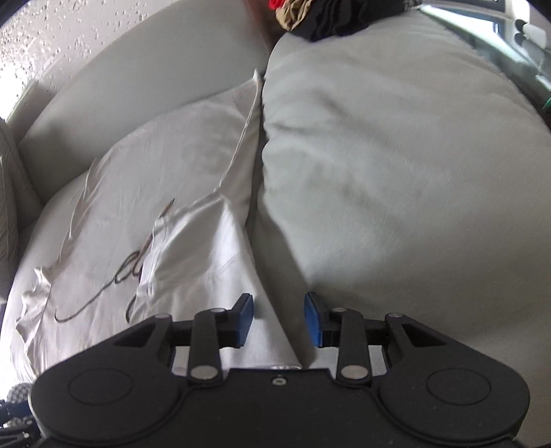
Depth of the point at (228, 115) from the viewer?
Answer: About 14.2 inches from the camera.
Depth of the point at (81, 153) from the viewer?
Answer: About 19.8 inches from the camera.
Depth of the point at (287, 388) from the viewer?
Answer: About 2.1 inches from the camera.
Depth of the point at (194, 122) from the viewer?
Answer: About 15.0 inches from the camera.
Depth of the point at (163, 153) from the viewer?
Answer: About 14.4 inches from the camera.
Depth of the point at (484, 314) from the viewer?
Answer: About 3.6 inches from the camera.
